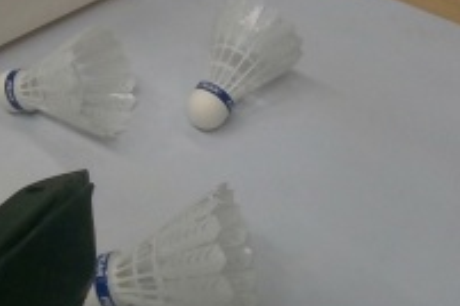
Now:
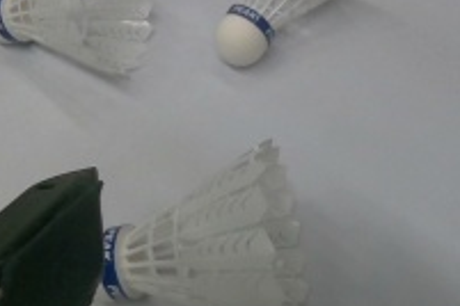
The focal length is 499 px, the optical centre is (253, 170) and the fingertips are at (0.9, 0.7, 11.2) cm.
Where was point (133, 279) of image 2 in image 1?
[121, 291]
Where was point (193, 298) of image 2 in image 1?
[167, 301]
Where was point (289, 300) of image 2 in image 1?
out of view
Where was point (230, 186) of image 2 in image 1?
[194, 216]
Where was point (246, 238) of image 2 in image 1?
[205, 251]
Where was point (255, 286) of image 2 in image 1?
[213, 286]
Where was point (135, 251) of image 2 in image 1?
[123, 269]
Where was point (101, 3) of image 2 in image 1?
[94, 80]
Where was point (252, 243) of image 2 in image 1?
[210, 254]
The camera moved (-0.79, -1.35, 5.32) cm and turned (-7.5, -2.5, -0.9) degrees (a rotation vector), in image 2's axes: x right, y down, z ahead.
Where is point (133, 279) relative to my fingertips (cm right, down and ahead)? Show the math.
Match in image 1: (121, 291)
Lens distortion: small
With the camera's turn undone = (121, 291) rotated by (7.5, 2.5, 0.9) degrees = (145, 221)
Disparity in y = 221 - 279 = -58 px
Pixels from centre = 221 - 170 = 51 px
Depth = (focal length * move down - pixels from centre * move ahead) / disparity = (499 * (-1.35) - 51 * 5.32) / (-58) = (-673.65 - 271.32) / (-58) = -944.97 / (-58) = 16.3 cm
Right of the camera = (x - centre x) * depth / focal length = (133 - 253) * 16.3 / 499 = -3.9 cm
Down from the camera = (y - centre y) * depth / focal length = (279 - 170) * 16.3 / 499 = 3.6 cm
Offset = (right, down, depth) - fingertips = (-3.9, 3.6, 16.3) - (0.9, 0.7, 11.2) = (-4.8, 2.9, 5.1) cm
Is that point where the fingertips would close? no
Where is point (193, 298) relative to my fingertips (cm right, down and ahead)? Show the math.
Match in image 1: (167, 301)
Lens distortion: small
With the camera's turn undone = (167, 301) rotated by (7.5, 2.5, 0.9) degrees = (190, 231)
Disparity in y = 231 - 298 = -67 px
Pixels from centre = 231 - 170 = 61 px
Depth = (focal length * move down - pixels from centre * move ahead) / disparity = (499 * (-1.35) - 61 * 5.32) / (-67) = (-673.65 - 324.52) / (-67) = -998.17 / (-67) = 14.9 cm
Right of the camera = (x - centre x) * depth / focal length = (193 - 253) * 14.9 / 499 = -1.8 cm
Down from the camera = (y - centre y) * depth / focal length = (298 - 170) * 14.9 / 499 = 3.8 cm
Offset = (right, down, depth) - fingertips = (-1.8, 3.8, 14.9) - (0.9, 0.7, 11.2) = (-2.7, 3.1, 3.7) cm
Is that point where the fingertips would close? no
